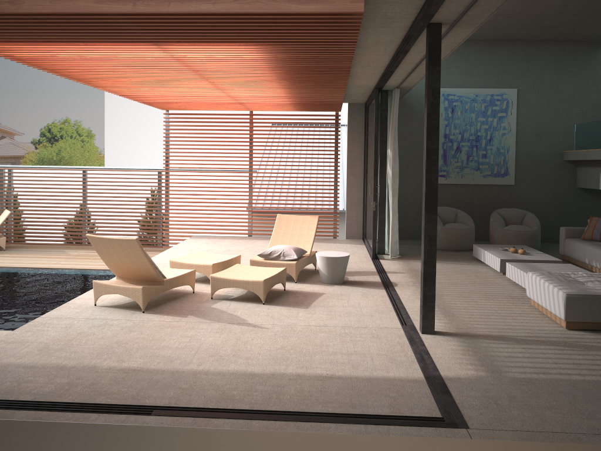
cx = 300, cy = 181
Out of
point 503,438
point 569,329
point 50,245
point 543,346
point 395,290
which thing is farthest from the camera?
point 50,245

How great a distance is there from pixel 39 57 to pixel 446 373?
17.5 ft

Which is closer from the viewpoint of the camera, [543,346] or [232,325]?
[543,346]

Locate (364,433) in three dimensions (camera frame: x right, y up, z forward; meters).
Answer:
(0.38, -1.51, 3.11)

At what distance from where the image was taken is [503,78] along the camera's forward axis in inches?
437

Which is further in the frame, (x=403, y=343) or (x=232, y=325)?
(x=232, y=325)

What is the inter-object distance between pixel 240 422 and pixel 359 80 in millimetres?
6022

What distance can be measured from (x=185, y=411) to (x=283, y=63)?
3892 mm

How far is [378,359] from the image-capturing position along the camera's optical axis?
436cm

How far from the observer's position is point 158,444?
130 centimetres

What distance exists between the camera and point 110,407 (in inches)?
134

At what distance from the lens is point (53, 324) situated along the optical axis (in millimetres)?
5160

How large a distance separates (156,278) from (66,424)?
4581 millimetres

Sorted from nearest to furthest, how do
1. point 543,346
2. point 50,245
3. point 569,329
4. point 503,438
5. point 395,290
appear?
point 503,438
point 543,346
point 569,329
point 395,290
point 50,245

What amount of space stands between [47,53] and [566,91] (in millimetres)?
9996

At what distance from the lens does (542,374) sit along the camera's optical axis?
4030 millimetres

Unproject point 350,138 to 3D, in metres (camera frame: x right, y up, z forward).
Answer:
(1.09, 0.95, 11.31)

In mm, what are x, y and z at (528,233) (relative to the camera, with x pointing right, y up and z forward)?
(4236, -956, 9637)

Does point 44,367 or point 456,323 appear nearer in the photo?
point 44,367

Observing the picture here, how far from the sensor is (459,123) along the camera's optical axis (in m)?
11.1

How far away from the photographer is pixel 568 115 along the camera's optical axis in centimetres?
1104

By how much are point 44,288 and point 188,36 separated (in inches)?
201

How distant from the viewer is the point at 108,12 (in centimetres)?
401
